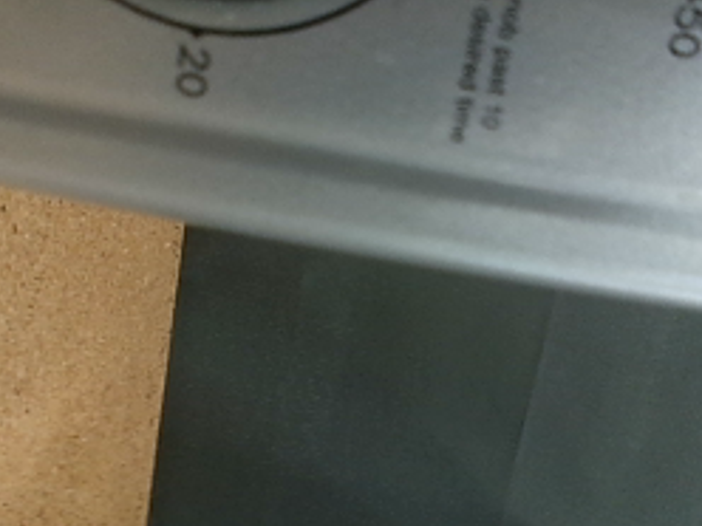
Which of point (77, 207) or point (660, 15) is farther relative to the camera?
point (77, 207)

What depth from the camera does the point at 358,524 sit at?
1.571ft

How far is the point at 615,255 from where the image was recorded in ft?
0.255

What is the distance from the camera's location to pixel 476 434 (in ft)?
1.473

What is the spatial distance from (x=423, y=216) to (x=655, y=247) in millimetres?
21

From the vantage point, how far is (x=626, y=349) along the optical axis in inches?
16.62

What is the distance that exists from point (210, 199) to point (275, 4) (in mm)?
18

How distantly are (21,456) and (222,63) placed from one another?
0.935 feet

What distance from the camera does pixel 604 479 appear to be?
1.452 feet

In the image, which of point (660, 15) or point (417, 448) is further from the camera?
point (417, 448)

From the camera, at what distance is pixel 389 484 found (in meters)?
0.468

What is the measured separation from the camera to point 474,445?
45.1cm

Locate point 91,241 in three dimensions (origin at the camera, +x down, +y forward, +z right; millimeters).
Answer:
(-8, 344, -102)

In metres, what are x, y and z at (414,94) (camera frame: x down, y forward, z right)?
(-0.014, 0.074, 0.005)

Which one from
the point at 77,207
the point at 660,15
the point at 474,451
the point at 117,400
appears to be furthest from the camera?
the point at 474,451

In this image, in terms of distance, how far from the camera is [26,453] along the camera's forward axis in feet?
1.070

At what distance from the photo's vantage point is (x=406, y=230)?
7.7 cm

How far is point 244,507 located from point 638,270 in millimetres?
442

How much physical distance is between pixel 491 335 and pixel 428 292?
38 mm

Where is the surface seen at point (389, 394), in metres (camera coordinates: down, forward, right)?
(0.069, 0.453, 0.020)

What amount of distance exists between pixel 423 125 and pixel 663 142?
21 mm

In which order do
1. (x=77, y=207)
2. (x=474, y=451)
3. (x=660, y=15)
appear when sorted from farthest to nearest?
(x=474, y=451) > (x=77, y=207) > (x=660, y=15)
